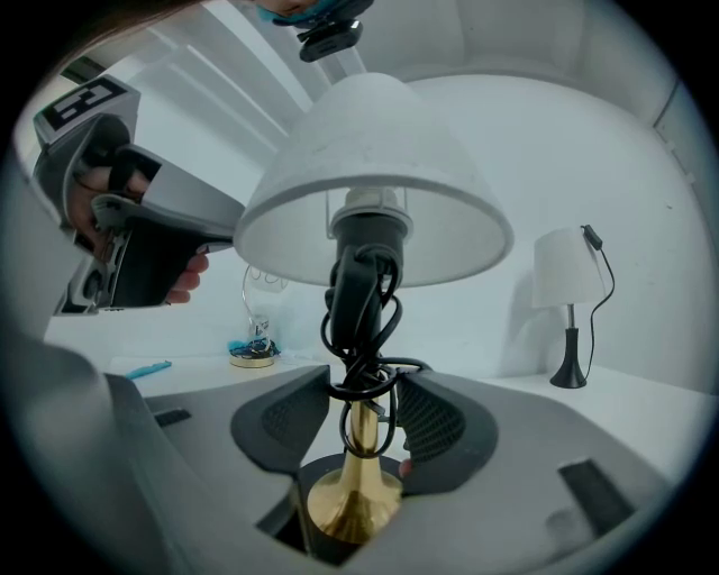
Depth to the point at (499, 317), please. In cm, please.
41.5
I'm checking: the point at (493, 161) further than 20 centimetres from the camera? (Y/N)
Y
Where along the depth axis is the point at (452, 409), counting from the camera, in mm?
54
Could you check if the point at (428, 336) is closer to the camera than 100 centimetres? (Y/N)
Y
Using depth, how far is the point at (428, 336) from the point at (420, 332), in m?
0.026
